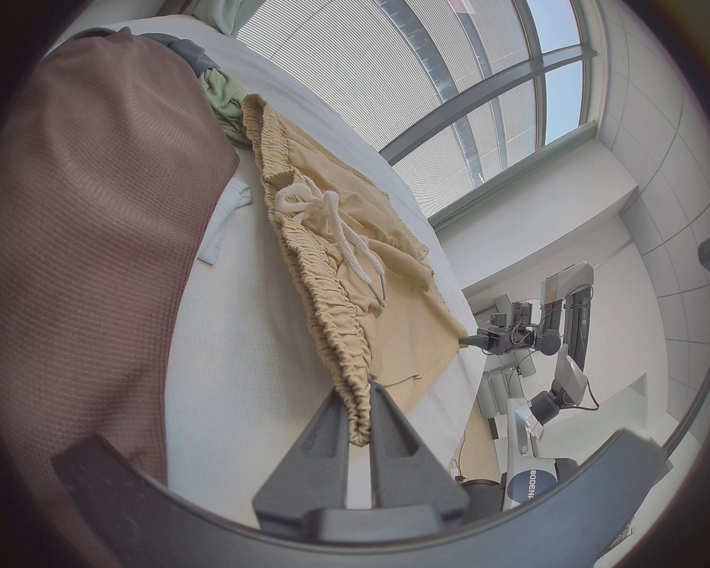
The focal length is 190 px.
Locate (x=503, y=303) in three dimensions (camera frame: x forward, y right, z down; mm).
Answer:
(1926, 1785, 229)

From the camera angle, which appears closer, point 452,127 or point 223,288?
point 223,288

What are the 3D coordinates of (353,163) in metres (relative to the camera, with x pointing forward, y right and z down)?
(0.470, -0.004, -0.330)

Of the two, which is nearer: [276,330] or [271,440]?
[271,440]

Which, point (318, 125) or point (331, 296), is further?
point (318, 125)

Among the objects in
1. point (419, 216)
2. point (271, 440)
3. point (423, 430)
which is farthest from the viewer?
point (419, 216)

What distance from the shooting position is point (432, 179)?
1622 mm

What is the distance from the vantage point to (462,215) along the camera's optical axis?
1917 mm

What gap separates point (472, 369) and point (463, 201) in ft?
6.300

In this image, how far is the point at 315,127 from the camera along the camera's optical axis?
38.7 cm

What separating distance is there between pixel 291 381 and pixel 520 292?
112.22 inches

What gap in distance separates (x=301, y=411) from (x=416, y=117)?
1.764 m

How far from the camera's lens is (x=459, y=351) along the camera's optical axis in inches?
17.65

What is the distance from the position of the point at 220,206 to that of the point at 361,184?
1.048 ft

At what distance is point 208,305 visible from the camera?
0.094 m

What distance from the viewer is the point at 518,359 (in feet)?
6.097

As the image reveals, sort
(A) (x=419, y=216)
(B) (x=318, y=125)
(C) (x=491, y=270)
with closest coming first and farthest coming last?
(B) (x=318, y=125), (A) (x=419, y=216), (C) (x=491, y=270)

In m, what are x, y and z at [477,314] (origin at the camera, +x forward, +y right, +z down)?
(2.245, 1.622, 0.394)

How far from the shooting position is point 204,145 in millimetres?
102

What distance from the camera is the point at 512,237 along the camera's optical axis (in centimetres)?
163.3

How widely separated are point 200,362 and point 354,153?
2.200 ft

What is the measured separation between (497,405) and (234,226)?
293.6 cm

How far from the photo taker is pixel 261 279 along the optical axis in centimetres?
13.0
